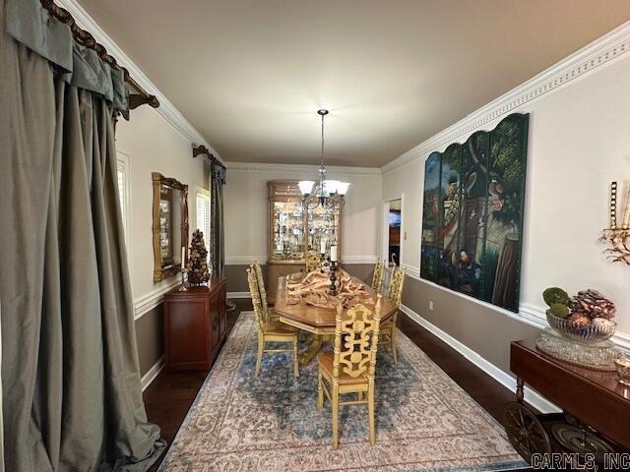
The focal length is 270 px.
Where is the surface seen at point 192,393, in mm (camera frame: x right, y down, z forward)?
(-1121, 1445, 2490)

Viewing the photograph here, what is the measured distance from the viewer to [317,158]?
16.6 feet

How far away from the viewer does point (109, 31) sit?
1.77 metres

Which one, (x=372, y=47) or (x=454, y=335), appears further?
(x=454, y=335)

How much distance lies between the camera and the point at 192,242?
319cm

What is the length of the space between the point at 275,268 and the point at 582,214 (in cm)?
448

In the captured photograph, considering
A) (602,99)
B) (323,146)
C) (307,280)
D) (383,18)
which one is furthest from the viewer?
(323,146)

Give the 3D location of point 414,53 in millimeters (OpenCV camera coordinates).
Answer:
(711, -1299, 1937)

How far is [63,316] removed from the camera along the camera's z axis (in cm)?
145

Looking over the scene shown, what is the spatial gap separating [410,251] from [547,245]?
2325mm

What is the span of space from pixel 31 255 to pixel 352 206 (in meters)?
5.15

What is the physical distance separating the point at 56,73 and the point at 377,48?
1.87 meters

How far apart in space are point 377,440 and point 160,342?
2.32 metres

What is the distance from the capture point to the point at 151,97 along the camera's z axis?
208 centimetres

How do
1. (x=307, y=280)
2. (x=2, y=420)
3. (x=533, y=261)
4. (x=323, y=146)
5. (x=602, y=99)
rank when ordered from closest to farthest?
(x=2, y=420), (x=602, y=99), (x=533, y=261), (x=307, y=280), (x=323, y=146)

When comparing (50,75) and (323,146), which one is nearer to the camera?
(50,75)

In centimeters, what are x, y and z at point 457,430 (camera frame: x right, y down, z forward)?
(108, 147, 206)

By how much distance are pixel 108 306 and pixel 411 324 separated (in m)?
3.98

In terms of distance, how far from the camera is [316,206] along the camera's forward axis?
5.53 meters

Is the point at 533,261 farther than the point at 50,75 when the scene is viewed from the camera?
Yes

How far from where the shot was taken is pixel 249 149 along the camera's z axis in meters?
4.53

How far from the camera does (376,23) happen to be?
163 centimetres

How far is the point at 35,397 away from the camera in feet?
4.28
